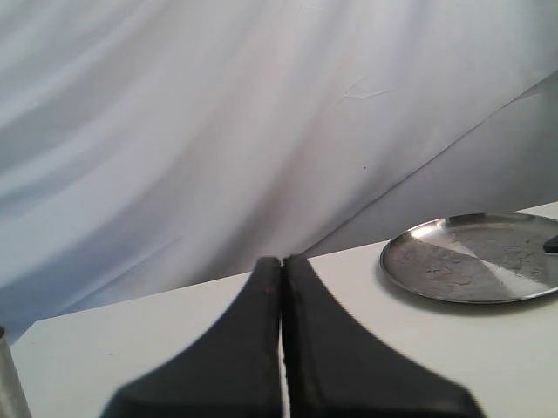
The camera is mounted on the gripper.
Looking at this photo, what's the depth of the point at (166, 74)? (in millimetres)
631 millimetres.
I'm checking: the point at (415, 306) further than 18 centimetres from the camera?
Yes
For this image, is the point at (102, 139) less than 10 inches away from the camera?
No
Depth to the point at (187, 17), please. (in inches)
Maybe 24.1 inches.
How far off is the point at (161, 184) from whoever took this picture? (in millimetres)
Roughly 680 millimetres.
